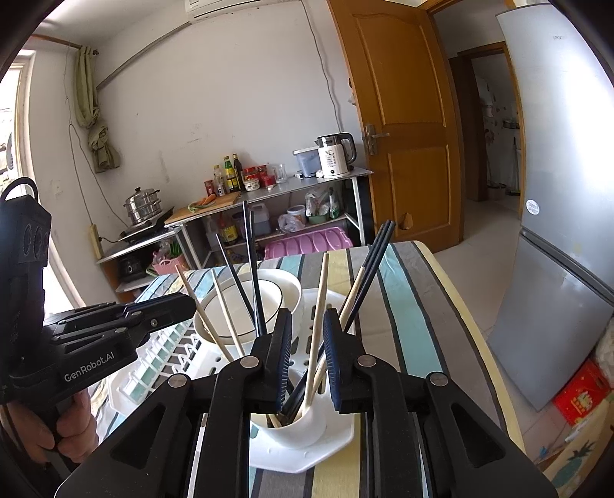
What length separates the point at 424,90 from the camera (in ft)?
3.708

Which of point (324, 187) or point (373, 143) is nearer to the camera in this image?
point (373, 143)

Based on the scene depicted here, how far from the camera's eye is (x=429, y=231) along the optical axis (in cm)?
160.2

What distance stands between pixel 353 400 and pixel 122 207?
7.096 ft

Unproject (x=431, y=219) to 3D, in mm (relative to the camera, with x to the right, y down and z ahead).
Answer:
(948, -286, 1573)

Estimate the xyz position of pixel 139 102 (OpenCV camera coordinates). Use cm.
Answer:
(-127.6, -120.1, 118.2)

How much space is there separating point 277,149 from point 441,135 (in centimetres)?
118.6

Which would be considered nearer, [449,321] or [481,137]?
[449,321]

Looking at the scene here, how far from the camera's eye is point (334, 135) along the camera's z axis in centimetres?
115.2

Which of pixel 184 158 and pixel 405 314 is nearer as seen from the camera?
pixel 405 314

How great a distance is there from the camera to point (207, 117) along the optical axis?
1.369 meters

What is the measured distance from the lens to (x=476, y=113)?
79.96 inches

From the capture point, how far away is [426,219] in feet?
5.133

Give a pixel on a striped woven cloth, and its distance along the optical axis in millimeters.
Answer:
[387,291], 372 millimeters

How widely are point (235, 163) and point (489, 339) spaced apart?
6.027 feet

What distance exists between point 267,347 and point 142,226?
60.00 inches

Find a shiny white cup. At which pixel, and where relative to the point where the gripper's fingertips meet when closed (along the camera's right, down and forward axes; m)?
(295, 431), offset (-0.009, 0.107, 0.029)

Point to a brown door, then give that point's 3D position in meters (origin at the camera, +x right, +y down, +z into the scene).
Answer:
(399,115), at (0.589, -0.893, 1.197)

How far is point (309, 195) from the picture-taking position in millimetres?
1488

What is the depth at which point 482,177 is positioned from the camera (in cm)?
235.8
